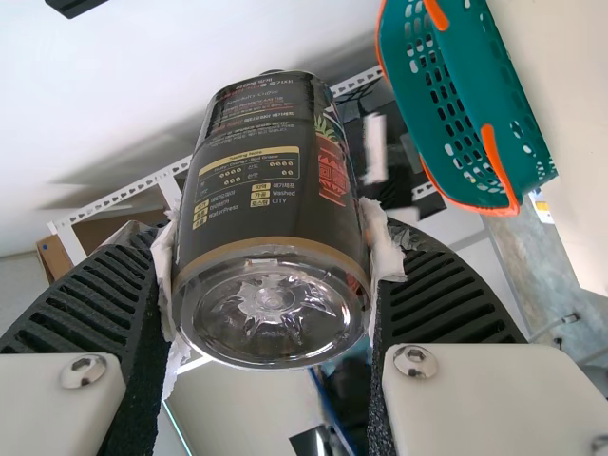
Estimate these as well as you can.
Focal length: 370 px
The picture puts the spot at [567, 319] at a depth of 2.22 meters.
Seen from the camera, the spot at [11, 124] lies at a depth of 0.70 meters.
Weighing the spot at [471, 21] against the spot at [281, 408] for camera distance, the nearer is the spot at [471, 21].
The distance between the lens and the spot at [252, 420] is 2.57 meters.
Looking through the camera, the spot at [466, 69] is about 0.44 meters away.
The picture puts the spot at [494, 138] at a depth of 0.45 meters.
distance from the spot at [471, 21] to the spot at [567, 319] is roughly 2.40 meters
